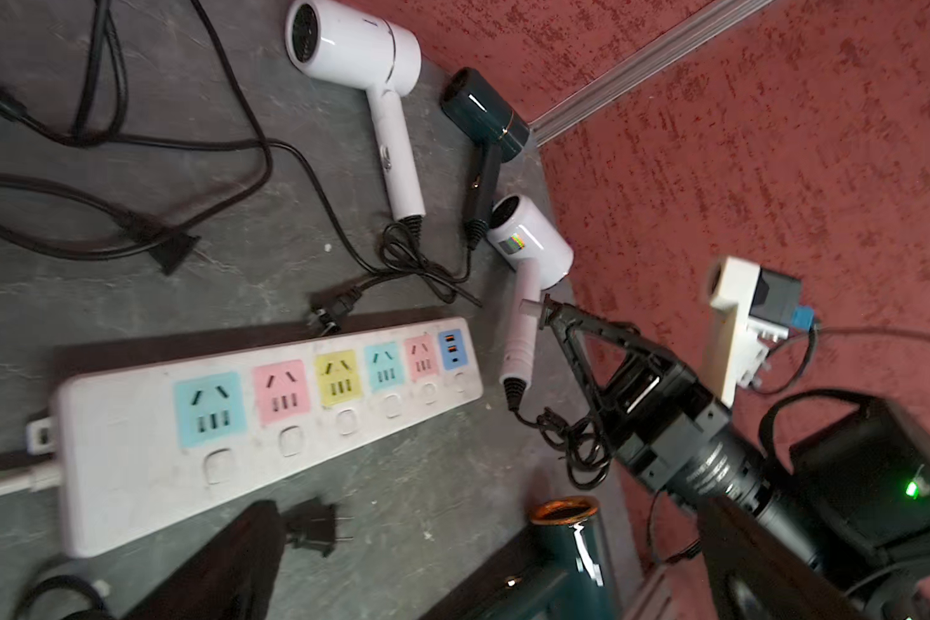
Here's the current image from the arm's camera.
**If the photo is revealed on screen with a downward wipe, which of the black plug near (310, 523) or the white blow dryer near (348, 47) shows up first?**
The white blow dryer

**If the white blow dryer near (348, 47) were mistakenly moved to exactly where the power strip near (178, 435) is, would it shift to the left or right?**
Left

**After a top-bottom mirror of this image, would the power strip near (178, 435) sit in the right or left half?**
Left

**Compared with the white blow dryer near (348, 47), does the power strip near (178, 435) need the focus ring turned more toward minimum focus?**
Yes

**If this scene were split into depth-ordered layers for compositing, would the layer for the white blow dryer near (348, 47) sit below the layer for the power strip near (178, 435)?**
Yes

